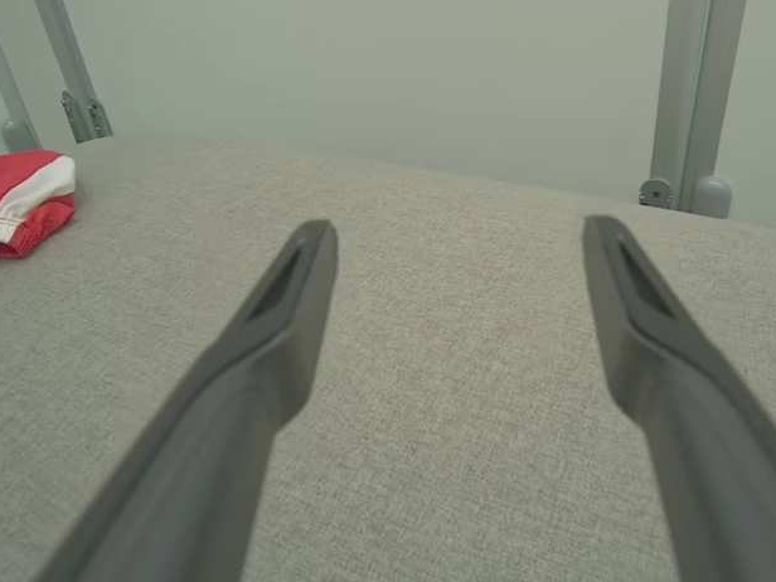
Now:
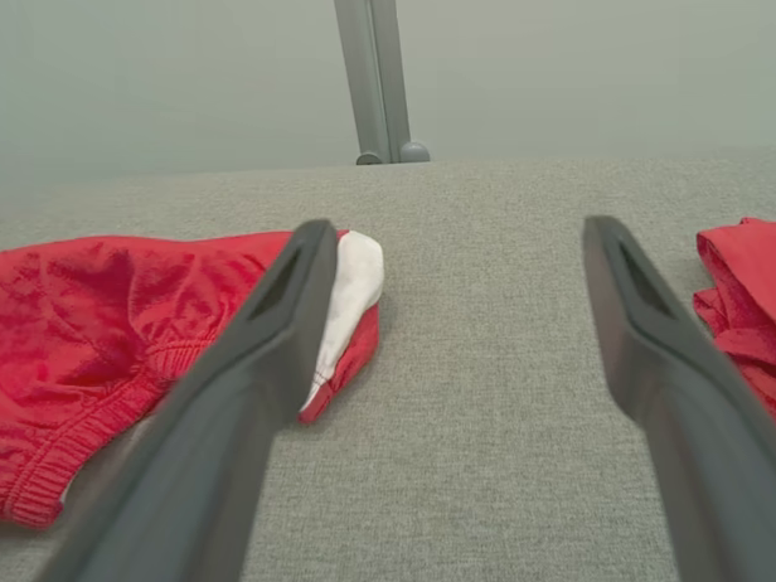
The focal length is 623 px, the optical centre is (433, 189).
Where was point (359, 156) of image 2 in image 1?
[646, 181]
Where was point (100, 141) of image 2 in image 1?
[380, 111]
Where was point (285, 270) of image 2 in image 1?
on the gripper
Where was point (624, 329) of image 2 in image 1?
on the gripper
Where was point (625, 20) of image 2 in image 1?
out of view
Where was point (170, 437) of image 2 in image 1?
on the gripper
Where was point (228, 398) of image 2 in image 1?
on the gripper
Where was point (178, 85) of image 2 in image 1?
[470, 68]
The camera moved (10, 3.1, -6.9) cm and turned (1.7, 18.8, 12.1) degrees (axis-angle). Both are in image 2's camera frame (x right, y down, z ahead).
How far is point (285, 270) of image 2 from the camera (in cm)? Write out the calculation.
Match in image 1: it moves with the camera, so can't triangulate
Estimated depth ≈ 9.7 cm
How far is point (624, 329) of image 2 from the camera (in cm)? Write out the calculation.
Match in image 1: it moves with the camera, so can't triangulate
Estimated depth ≈ 8.3 cm
